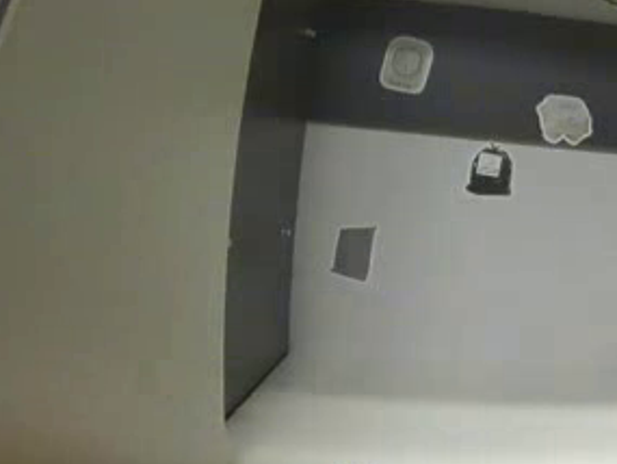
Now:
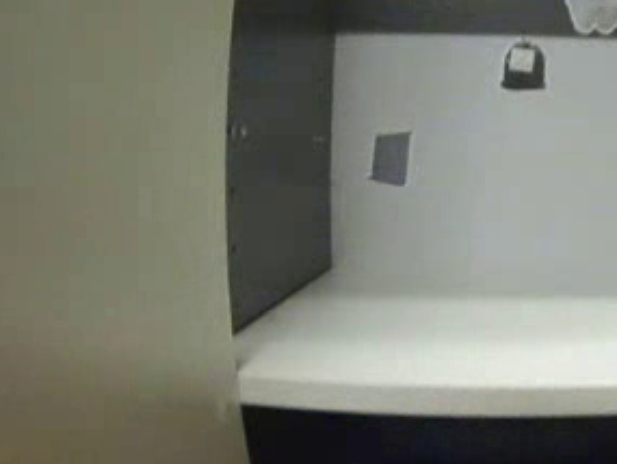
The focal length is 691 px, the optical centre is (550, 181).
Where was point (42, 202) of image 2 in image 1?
[79, 364]
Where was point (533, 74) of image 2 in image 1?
[499, 180]
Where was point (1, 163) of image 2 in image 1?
[46, 337]
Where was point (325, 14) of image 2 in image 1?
[299, 103]
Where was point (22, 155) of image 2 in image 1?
[63, 323]
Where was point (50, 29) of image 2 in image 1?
[87, 191]
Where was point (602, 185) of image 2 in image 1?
[557, 288]
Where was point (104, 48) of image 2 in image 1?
[131, 199]
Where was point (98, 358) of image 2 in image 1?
out of view
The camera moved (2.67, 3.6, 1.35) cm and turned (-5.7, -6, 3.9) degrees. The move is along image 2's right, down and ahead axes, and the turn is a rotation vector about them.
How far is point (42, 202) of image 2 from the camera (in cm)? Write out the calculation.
Match in image 1: (79, 364)
Lens distortion: too large to triangulate
Estimated depth ~ 13.0 cm
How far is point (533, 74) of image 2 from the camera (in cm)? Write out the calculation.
Match in image 1: (499, 180)
Lens distortion: too large to triangulate
Estimated depth ~ 51.7 cm
